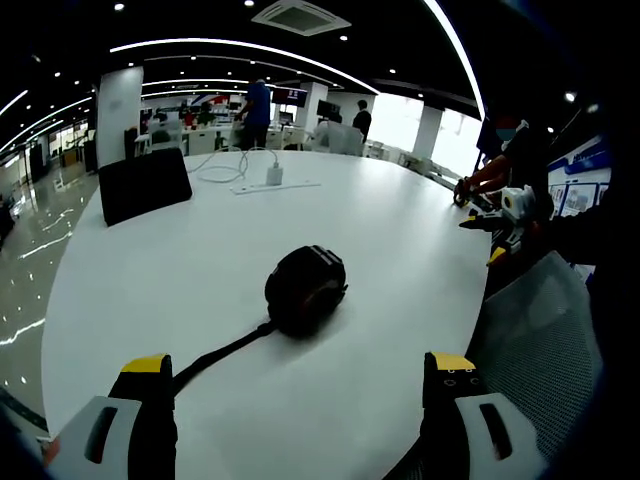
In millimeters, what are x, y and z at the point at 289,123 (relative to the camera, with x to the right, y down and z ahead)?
(-330, -2396, 3410)

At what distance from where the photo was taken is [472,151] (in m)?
3.706

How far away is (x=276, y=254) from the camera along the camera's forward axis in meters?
0.333

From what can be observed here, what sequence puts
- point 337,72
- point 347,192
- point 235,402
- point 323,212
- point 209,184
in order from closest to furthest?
point 235,402 < point 323,212 < point 209,184 < point 347,192 < point 337,72

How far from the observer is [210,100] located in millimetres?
4636

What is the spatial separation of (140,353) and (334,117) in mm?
5022

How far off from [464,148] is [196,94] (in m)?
7.824

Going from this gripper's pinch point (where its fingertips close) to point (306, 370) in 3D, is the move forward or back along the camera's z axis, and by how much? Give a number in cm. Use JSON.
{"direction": "forward", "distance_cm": 7.2}

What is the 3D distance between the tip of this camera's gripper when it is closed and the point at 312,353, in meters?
0.101

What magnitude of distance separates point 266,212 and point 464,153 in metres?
5.928

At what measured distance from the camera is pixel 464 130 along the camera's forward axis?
12.124 feet

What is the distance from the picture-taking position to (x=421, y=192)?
3.221 feet

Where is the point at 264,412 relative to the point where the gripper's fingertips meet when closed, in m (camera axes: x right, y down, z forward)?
(-0.041, 0.081, 0.030)

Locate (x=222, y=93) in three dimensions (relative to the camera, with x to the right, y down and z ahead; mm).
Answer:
(-2689, -5059, 4947)

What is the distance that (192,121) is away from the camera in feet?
8.816

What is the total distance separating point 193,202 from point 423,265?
52.3cm

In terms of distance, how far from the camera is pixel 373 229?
46.9 centimetres

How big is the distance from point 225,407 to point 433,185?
175.0 cm

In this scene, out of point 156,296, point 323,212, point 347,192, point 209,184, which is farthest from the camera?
point 347,192

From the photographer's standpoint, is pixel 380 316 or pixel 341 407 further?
pixel 380 316

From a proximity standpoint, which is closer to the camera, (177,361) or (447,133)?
(177,361)

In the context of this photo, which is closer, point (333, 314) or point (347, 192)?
point (333, 314)

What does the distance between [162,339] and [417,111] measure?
678.4 cm

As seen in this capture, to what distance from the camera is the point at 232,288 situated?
0.847ft

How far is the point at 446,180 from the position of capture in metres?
2.580

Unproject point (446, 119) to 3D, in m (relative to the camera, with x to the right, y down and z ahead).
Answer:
(3.745, -3.594, 3.956)

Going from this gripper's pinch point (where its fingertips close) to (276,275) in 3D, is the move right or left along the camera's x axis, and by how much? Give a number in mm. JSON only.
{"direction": "left", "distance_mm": 33}
